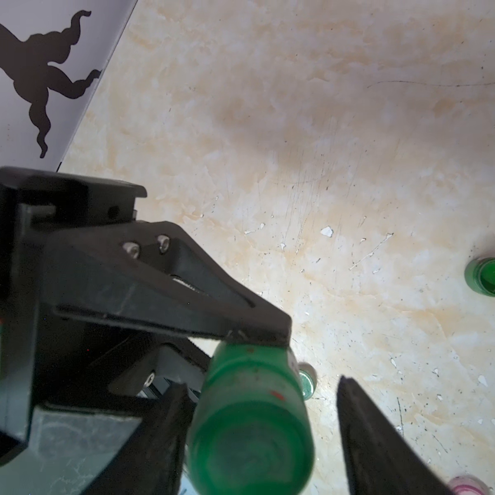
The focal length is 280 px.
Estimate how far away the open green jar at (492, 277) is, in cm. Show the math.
Actual size ≈ 3.2 cm
Edges: (492, 257), (492, 296)
Size in the image = 296 - 257 = 39 px
Distance from the camera = focal length × actual size / size in the image = 280 × 3.2 / 39 = 23.0 cm
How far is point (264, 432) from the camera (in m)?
0.067
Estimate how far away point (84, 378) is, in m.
0.101
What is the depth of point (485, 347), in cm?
26.8
